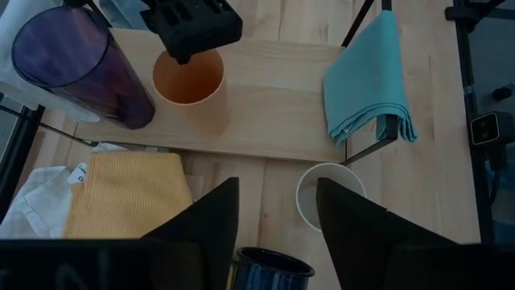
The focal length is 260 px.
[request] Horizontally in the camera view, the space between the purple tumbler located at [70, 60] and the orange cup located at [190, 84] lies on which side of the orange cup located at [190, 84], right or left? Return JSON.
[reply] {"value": "left"}
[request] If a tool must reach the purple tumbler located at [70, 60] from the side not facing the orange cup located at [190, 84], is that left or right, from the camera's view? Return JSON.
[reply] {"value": "left"}
